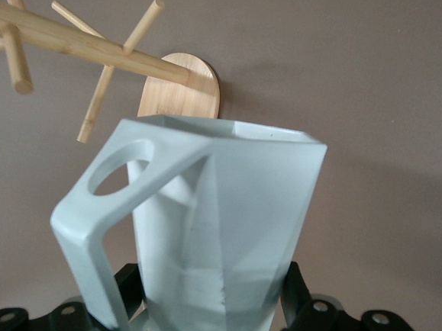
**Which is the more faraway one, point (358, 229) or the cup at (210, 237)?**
point (358, 229)

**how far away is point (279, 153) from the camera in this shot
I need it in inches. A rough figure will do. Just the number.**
4

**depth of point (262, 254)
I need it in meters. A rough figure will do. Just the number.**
0.12

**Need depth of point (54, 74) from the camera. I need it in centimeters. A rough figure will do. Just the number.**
56

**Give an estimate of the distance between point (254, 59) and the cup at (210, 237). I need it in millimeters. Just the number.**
342

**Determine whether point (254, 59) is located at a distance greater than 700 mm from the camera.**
no

